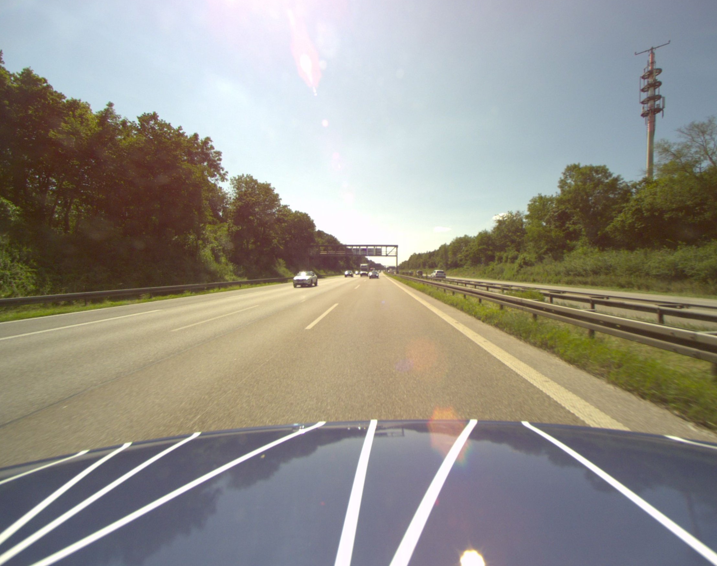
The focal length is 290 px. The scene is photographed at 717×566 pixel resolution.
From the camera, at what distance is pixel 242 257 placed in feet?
144

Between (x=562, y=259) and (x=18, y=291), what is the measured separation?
5721 cm

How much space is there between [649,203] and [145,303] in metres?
44.4

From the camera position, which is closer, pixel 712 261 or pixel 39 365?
pixel 39 365

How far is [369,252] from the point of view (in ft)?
249

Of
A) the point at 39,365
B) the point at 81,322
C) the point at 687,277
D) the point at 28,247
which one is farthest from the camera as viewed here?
the point at 687,277

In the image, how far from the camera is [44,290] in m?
16.3

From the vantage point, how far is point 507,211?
71.5 metres

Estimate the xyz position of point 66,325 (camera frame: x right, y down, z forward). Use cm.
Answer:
(-1021, 145, 1099)

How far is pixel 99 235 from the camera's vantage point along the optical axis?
21.7 m

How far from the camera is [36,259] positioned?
17703 millimetres

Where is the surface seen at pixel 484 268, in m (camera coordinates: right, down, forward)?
(32.19, -3.64, 73.11)

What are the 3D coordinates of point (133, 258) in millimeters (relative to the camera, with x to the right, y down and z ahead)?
(-17970, -1990, 24609)

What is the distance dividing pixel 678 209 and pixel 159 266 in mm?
51277

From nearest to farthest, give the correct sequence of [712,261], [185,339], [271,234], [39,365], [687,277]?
[39,365] → [185,339] → [712,261] → [687,277] → [271,234]

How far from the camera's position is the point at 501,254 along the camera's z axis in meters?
71.1

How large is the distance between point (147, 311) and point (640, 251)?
42.0 m

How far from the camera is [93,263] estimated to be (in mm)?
21055

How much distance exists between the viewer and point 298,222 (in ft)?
244

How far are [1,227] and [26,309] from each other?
721 cm

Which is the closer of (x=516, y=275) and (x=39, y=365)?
(x=39, y=365)

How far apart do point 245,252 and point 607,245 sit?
53.2 m

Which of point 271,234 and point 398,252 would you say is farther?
point 398,252
